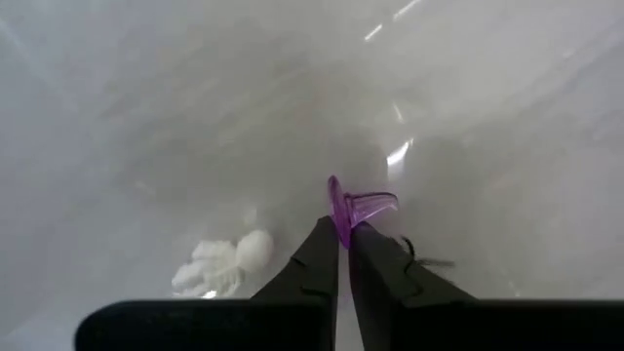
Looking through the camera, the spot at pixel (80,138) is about 10.5 centimetres away.
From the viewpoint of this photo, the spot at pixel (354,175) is 11.0 centimetres away.
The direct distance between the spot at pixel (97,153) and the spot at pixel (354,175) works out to 8.8 centimetres.
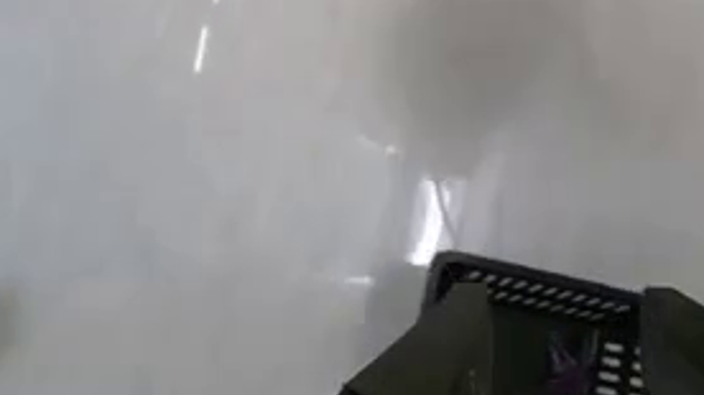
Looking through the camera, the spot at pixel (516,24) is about 40.0 centimetres away.
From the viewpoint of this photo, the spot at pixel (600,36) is 40.5 centimetres away.
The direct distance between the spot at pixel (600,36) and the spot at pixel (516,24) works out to 4.5 centimetres.
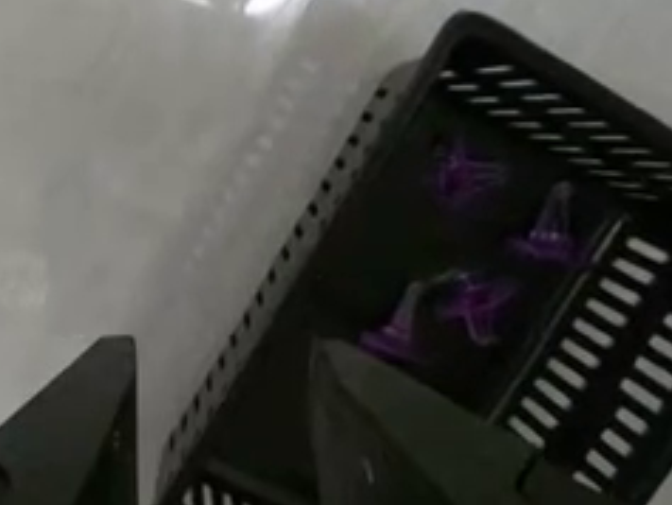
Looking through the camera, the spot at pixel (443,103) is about 25.9 centimetres away.
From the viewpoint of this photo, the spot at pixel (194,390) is 26.7 centimetres away.
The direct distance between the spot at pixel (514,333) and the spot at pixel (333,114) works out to 8.7 centimetres.
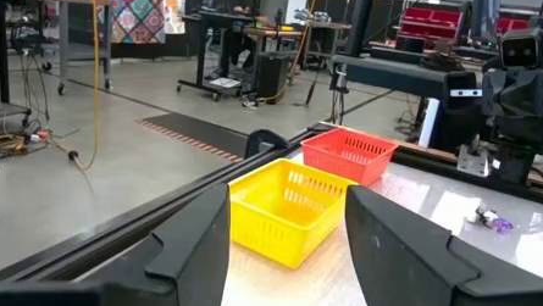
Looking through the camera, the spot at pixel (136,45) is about 528.1 centimetres away.
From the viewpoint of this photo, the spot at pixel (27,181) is 222.8 centimetres away.
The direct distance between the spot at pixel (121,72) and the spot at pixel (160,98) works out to 132.6 centimetres.
